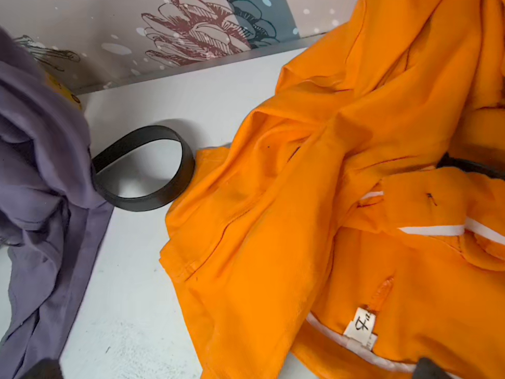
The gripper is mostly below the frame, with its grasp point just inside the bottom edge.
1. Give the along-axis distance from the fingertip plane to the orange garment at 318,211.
0.183 m more.
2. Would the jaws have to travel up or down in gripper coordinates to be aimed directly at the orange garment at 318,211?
Shift down.
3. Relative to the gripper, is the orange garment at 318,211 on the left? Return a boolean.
False
